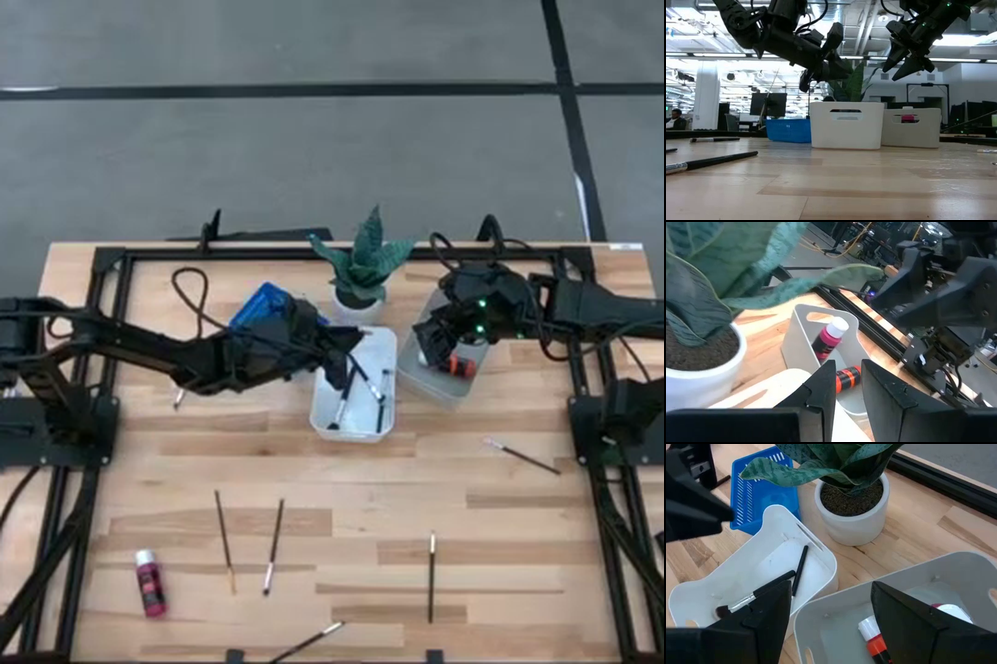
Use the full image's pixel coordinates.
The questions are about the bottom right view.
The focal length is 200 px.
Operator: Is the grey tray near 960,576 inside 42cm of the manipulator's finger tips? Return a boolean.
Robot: true
